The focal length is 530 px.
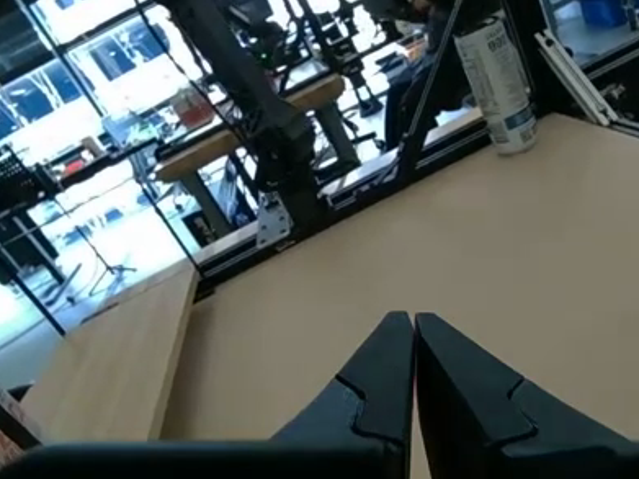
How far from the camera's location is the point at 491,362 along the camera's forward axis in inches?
3.11

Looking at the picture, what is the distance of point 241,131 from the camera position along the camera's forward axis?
2.255ft

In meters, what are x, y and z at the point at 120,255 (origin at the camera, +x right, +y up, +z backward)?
(-1.273, -0.105, -3.500)

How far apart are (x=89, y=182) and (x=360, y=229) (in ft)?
10.622

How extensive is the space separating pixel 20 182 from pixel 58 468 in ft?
12.734

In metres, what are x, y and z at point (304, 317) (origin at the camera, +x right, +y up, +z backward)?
(-0.015, -0.083, -0.566)

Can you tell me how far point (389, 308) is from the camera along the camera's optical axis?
502 millimetres

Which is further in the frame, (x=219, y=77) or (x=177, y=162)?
(x=177, y=162)

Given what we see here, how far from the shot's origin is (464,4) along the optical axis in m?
0.608

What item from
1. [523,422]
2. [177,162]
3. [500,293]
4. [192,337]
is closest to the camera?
[523,422]

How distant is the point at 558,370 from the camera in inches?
13.35

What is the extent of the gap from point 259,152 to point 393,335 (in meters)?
0.620

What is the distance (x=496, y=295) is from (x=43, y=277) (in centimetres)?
364.1

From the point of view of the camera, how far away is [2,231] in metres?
3.473

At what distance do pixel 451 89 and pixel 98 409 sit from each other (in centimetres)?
54.4

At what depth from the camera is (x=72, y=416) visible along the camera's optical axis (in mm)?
516

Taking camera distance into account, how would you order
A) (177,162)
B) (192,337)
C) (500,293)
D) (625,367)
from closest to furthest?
(625,367) < (500,293) < (192,337) < (177,162)

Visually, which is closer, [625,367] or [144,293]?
[625,367]

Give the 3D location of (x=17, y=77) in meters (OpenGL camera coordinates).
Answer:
(-1.982, 1.065, -3.629)

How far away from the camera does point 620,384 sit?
1.001 feet

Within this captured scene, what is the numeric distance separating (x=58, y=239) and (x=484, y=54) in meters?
3.444

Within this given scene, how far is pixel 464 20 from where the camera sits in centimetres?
61.9

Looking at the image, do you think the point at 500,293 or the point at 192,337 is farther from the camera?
the point at 192,337
